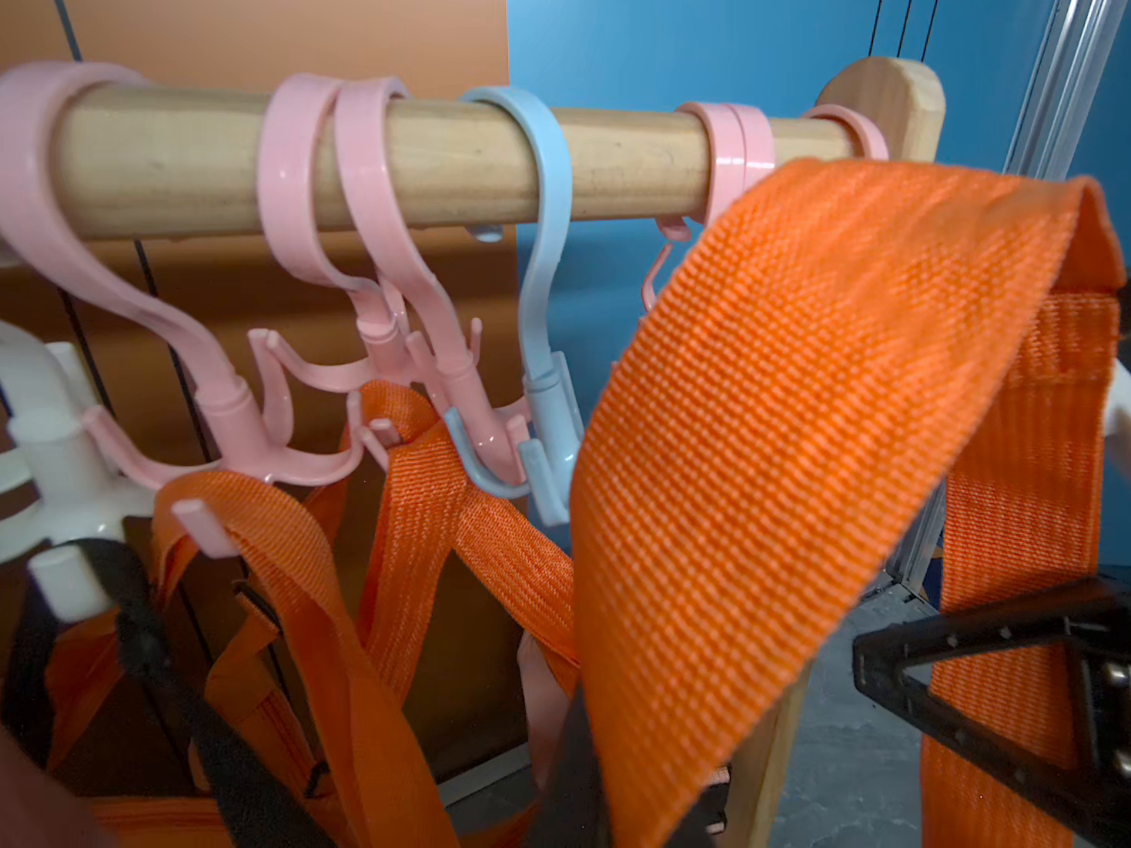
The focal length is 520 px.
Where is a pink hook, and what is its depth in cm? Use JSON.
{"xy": [386, 236], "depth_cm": 11.5}
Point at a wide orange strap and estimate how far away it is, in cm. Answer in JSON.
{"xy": [761, 345], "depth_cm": 6.5}
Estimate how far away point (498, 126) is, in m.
0.122
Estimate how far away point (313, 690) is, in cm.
15.2
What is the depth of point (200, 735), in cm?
15.5
